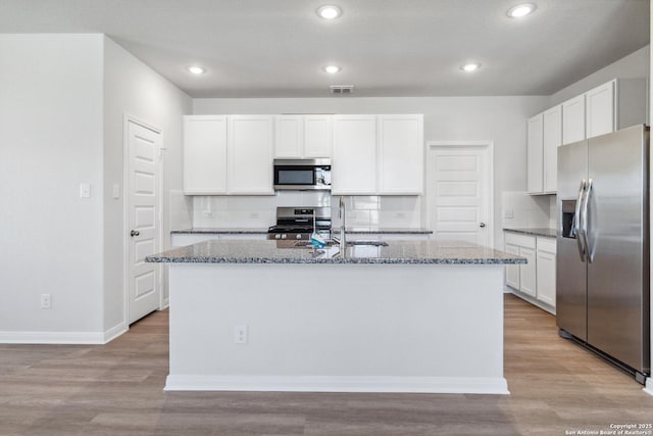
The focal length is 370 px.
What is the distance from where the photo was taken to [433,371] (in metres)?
2.26

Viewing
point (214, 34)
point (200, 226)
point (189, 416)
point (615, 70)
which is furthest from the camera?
point (200, 226)

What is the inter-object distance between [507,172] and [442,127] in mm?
1018

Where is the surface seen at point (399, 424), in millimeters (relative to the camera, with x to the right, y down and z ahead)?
(377, 1066, 1928)

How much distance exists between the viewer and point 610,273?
264 centimetres

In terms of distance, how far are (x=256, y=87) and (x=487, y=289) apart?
3.43 m

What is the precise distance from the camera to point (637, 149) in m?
2.41

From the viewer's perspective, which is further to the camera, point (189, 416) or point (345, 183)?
point (345, 183)

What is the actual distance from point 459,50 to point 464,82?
0.93m

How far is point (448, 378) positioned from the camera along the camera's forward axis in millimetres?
2258

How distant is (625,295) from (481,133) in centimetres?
281

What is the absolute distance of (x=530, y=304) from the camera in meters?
4.31

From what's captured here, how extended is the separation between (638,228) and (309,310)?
7.11 ft

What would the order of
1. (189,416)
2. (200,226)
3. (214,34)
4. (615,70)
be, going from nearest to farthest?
(189,416), (214,34), (615,70), (200,226)

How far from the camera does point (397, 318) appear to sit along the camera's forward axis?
7.44 feet

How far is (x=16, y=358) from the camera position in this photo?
279cm

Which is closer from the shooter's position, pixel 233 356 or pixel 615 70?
pixel 233 356

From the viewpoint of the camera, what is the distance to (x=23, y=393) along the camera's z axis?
2.26 metres

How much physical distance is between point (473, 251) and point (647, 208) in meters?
1.15

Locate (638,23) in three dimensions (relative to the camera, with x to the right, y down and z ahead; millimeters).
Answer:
(2412, -1500, 2885)

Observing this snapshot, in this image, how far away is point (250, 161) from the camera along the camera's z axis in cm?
455

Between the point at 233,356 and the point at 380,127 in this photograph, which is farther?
the point at 380,127

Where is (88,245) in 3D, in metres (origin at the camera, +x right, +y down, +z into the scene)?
(-1.98, 0.23, 3.11)
